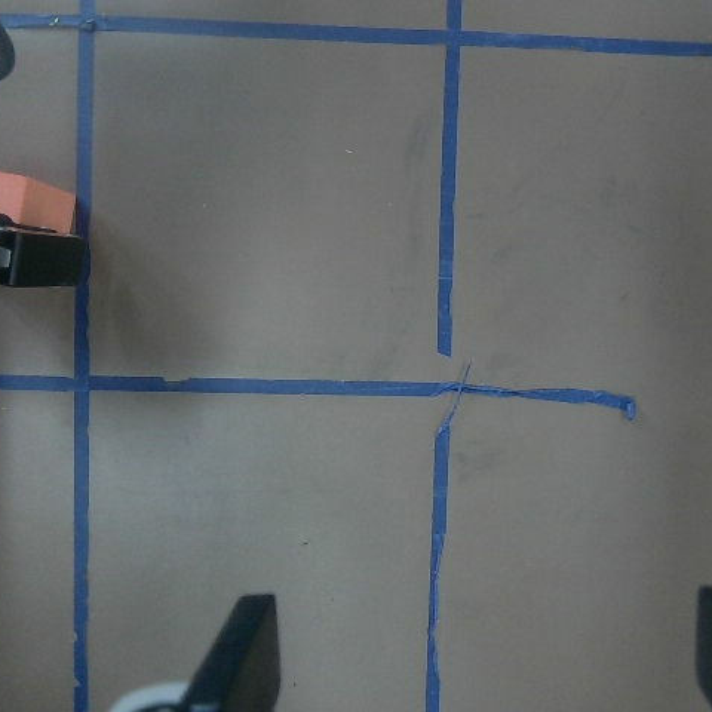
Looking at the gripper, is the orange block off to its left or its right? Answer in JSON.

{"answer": "left"}

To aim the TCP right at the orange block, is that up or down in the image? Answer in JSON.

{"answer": "up"}

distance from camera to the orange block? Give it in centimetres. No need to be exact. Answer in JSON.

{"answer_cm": 40}

